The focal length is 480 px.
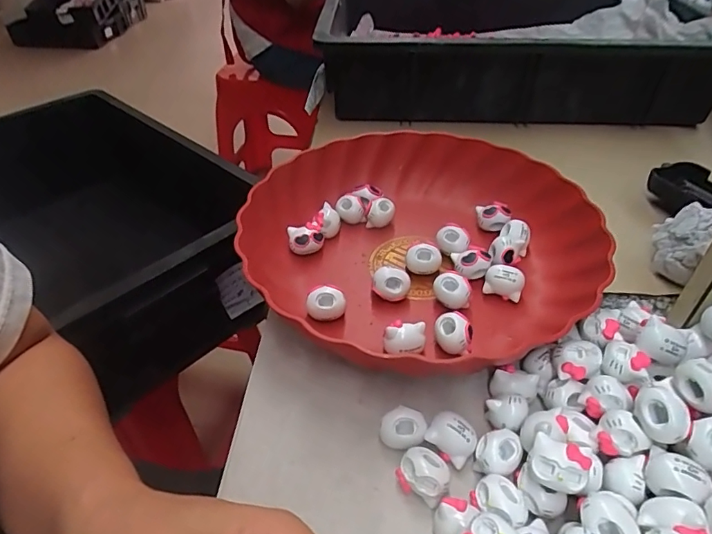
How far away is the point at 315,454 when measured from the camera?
0.259 meters

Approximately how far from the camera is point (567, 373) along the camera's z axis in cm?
26.5

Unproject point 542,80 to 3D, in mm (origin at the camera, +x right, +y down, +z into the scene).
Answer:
(182, -182, 471)

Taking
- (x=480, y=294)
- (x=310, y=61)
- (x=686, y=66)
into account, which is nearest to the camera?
(x=480, y=294)

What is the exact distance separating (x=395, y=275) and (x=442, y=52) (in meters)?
0.282

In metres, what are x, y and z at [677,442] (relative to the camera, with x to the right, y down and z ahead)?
(0.148, 0.081, 0.222)

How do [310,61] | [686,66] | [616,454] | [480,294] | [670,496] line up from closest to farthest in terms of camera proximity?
[670,496] → [616,454] → [480,294] → [686,66] → [310,61]

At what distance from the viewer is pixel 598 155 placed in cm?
56.5

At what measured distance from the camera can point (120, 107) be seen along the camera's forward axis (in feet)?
2.510

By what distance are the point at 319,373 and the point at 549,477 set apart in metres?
0.138

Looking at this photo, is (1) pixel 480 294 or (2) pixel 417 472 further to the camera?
(1) pixel 480 294

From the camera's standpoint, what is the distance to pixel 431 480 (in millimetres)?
230

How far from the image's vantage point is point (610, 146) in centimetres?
56.0

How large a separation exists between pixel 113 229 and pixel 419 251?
1.982ft

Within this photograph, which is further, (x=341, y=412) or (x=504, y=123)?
(x=504, y=123)

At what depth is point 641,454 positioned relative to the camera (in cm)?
23.0

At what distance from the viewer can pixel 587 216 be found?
0.342 metres

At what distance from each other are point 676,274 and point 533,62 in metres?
0.237

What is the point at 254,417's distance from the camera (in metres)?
0.273

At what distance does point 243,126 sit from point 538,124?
1375 millimetres

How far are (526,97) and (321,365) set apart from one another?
1.231 feet

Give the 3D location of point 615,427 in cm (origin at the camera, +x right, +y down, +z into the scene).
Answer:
(12.5, 7.7, 23.2)

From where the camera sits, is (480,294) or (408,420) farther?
(480,294)
